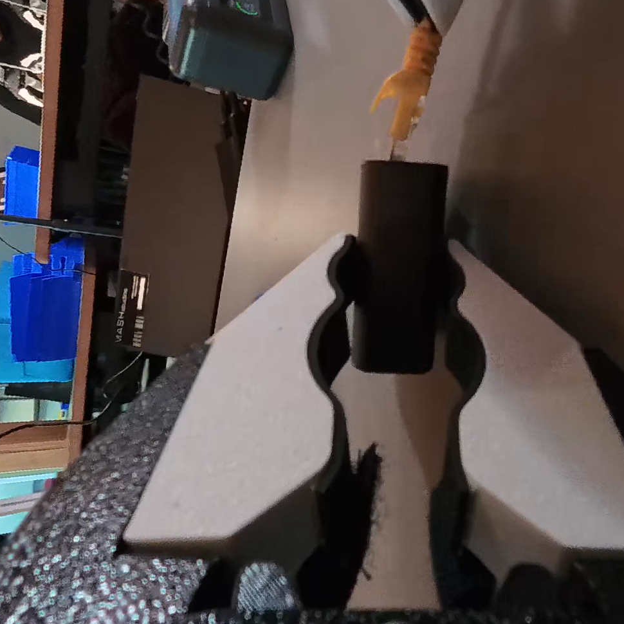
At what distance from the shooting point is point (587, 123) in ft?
0.363

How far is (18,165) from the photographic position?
1765 millimetres

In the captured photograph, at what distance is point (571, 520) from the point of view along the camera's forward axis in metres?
0.062

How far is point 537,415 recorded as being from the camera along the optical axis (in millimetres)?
75

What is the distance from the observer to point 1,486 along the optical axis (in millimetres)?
3959

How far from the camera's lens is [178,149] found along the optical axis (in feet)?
1.562

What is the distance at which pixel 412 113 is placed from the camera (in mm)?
139

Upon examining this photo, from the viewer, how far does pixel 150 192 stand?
491mm
